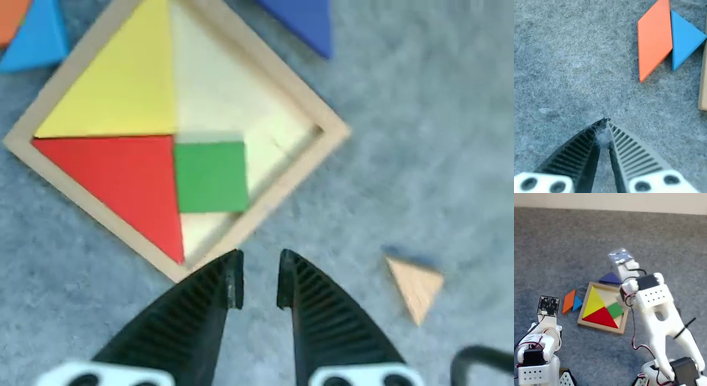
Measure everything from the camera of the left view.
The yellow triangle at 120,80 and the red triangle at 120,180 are 5 cm apart.
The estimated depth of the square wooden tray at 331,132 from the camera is 18 cm.
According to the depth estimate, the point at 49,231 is 19 cm from the camera.
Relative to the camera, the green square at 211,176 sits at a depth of 18 cm.
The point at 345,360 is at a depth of 8 cm.
